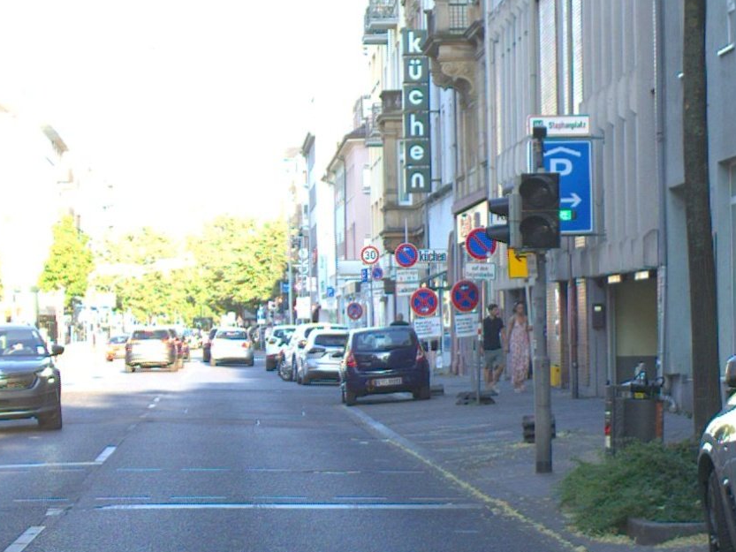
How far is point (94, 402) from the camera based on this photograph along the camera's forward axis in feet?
151

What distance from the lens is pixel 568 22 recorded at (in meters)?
62.7

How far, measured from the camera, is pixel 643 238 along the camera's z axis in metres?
49.3

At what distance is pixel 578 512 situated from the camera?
23679 mm

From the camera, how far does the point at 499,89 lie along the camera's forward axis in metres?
76.2

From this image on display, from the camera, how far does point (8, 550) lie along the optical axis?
19.9 metres

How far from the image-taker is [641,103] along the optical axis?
49423mm

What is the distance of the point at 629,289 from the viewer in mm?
54569

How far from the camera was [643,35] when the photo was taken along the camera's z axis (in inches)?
1946
